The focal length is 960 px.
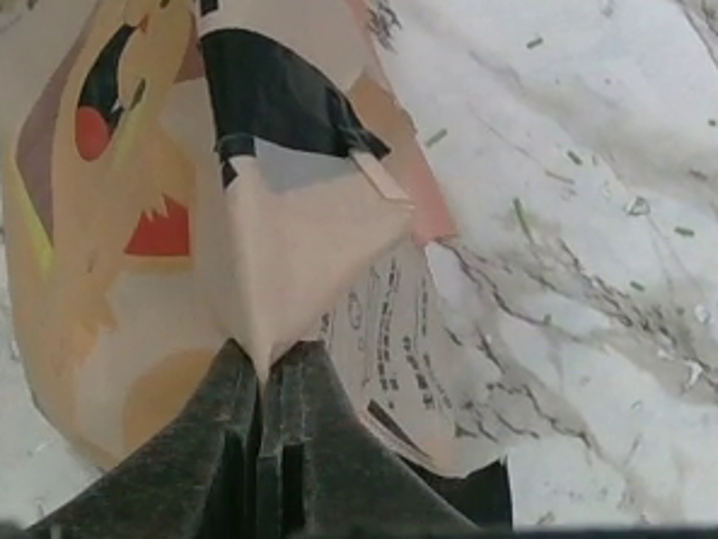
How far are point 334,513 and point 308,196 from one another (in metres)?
0.07

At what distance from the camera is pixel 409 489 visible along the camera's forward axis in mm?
88

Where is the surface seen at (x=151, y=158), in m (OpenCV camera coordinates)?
(-0.041, -0.022, 0.187)

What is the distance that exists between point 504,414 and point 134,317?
6.38 inches

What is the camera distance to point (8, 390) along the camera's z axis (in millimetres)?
301

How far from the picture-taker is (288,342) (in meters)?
0.13

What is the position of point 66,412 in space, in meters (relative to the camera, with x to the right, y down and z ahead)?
(-0.061, 0.030, 0.196)

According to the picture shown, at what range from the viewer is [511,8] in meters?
0.35

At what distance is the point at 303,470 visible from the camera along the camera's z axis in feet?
0.30

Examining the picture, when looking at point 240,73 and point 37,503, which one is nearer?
point 240,73

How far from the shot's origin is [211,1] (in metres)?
0.14

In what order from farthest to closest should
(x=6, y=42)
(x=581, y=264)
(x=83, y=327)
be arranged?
(x=581, y=264) > (x=6, y=42) > (x=83, y=327)

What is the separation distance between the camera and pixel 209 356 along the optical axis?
16.3cm

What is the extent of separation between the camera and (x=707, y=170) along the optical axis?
33.6 centimetres

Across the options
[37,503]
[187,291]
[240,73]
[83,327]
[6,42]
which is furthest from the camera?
[37,503]

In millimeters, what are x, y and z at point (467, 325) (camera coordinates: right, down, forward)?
(35, 18, 317)

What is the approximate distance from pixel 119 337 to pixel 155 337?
0.01 meters

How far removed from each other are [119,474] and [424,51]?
0.27 m

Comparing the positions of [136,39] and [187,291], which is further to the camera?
[136,39]

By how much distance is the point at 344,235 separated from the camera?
0.484ft

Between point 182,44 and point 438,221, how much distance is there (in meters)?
0.14

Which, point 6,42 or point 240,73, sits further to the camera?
point 6,42

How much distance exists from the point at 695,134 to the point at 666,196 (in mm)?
27
